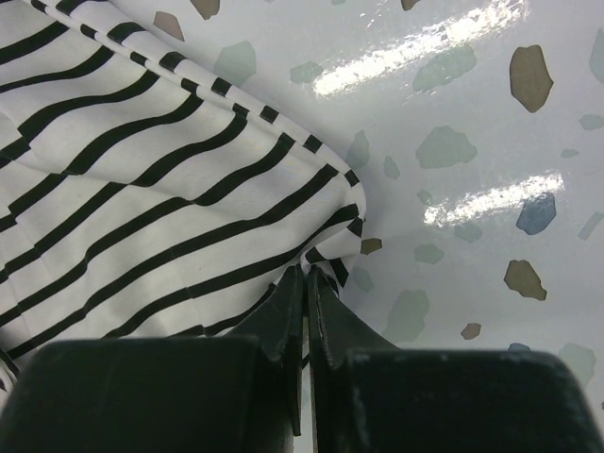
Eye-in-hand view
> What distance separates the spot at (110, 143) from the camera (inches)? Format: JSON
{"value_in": 5.6}
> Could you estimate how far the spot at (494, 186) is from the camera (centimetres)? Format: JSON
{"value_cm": 13.1}
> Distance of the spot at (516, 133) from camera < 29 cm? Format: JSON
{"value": true}
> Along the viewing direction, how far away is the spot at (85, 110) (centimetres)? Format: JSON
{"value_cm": 14.3}
